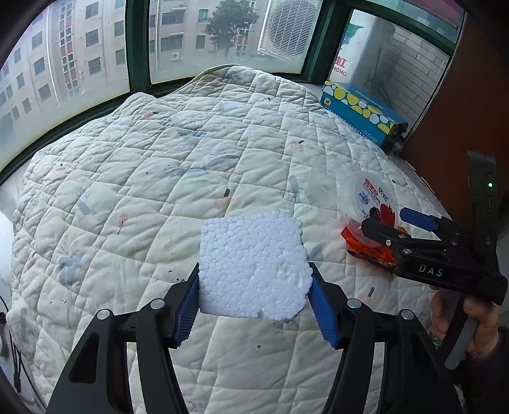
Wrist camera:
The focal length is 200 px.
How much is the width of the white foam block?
6.0cm or so.
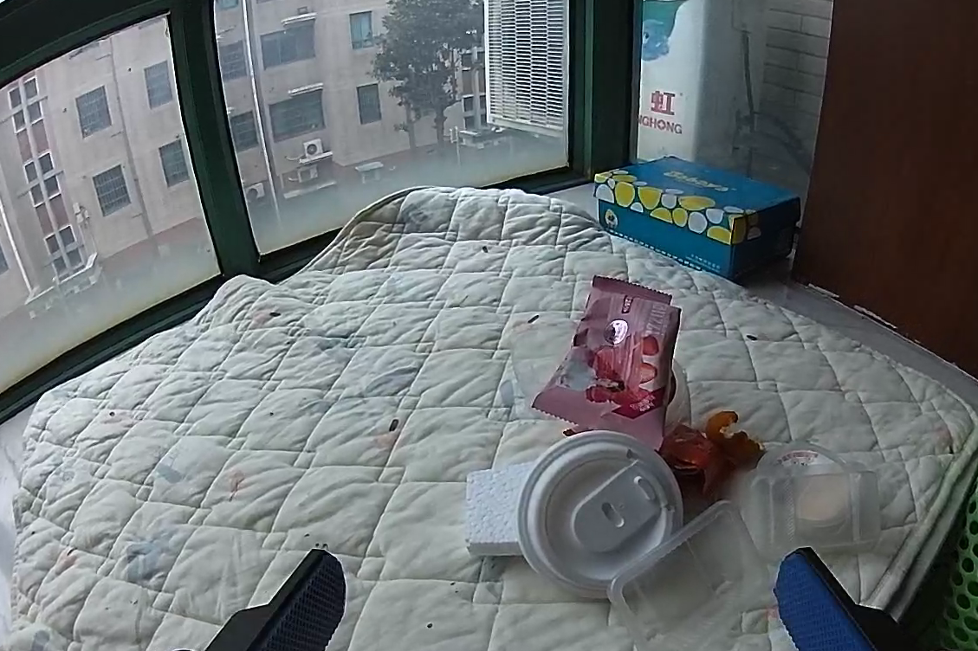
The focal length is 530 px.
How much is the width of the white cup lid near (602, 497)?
9.2cm or so.
